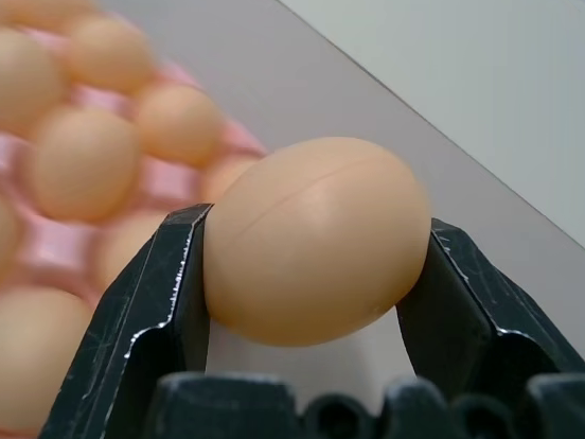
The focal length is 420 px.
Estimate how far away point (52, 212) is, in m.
0.14
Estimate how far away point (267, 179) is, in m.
0.08
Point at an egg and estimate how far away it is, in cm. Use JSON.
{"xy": [315, 240], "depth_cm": 6.9}
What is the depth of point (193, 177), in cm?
16.9
